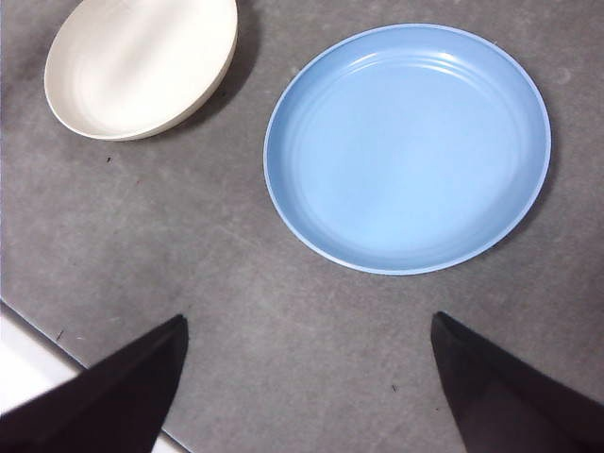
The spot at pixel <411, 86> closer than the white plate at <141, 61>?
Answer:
yes
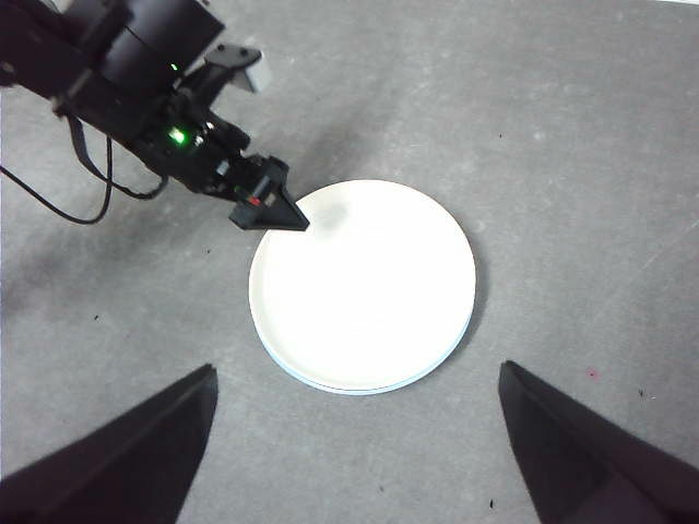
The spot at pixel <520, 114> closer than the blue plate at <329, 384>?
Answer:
no
